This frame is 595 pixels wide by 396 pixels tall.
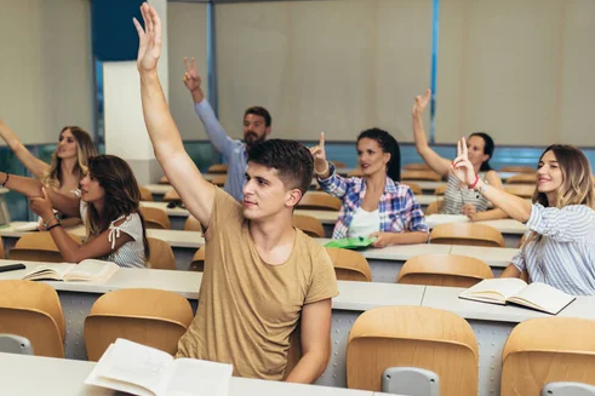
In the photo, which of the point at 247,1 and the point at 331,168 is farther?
the point at 247,1

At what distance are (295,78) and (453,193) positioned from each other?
462cm

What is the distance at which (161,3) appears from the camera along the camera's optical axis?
315 inches

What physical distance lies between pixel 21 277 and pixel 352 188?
205 centimetres

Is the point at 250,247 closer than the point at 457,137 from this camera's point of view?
Yes

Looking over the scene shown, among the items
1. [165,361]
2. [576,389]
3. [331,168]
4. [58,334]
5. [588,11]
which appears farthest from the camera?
[588,11]

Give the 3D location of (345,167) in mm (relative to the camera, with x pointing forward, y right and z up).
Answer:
(9767, 672, 420)

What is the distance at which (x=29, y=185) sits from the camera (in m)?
5.02

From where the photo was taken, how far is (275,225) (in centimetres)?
250

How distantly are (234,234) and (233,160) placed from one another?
3029 mm

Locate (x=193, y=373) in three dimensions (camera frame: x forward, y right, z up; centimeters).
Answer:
(198, -29, -49)

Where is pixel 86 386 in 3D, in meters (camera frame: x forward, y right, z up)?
(1.93, -0.58, -0.52)

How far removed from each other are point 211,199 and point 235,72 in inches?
307

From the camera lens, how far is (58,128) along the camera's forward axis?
880cm

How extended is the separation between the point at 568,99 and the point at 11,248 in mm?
7195

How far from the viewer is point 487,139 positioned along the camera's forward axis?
590 centimetres

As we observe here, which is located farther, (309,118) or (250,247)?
(309,118)

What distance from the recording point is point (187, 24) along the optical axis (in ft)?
32.2

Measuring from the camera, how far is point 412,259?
3710 millimetres

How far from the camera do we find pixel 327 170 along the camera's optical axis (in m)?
4.24

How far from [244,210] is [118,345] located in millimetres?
713

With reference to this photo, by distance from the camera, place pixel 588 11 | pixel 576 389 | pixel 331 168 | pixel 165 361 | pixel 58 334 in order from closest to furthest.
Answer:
pixel 165 361, pixel 576 389, pixel 58 334, pixel 331 168, pixel 588 11

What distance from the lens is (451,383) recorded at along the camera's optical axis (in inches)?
99.8
